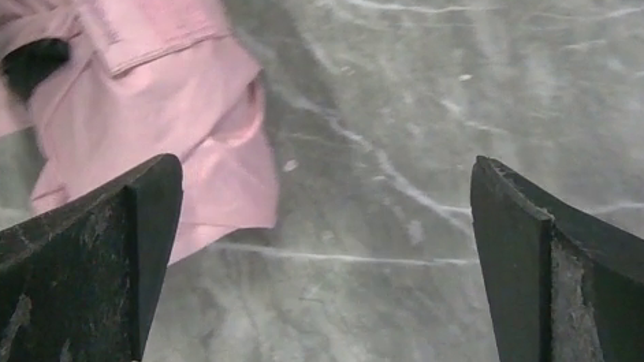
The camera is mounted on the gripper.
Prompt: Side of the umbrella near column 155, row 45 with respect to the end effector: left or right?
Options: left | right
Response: left

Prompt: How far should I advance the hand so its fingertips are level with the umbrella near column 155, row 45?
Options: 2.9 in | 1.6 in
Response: 1.6 in

